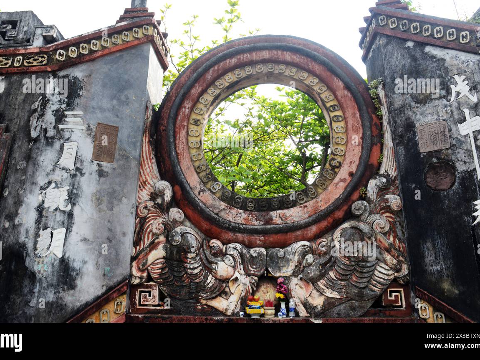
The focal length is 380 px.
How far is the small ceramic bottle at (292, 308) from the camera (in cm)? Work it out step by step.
Endpoints: (292, 298), (292, 317)
True size ≈ 22.4 cm
Size in the image = 317 − 298 = 19 px
Distance = focal length × true size / size in the image = 380 × 22.4 / 19 = 448.0 cm
